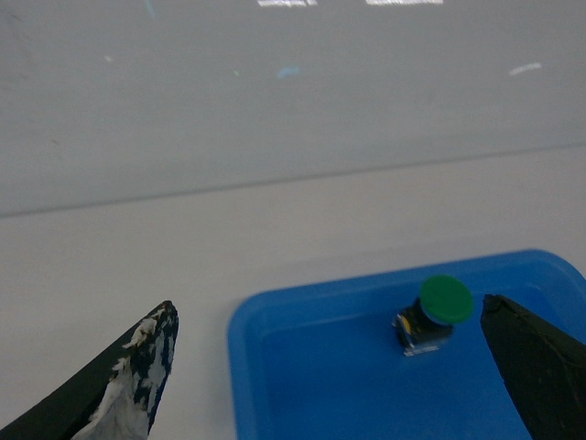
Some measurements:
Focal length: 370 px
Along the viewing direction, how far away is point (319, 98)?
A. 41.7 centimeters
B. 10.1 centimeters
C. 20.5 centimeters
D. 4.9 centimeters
A.
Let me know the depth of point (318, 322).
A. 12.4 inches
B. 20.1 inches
A.
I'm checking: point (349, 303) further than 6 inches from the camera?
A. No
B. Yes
B.
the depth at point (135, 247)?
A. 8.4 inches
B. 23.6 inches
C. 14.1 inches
C.
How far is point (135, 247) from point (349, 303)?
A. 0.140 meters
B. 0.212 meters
B.
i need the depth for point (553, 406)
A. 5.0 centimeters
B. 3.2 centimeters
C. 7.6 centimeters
C.
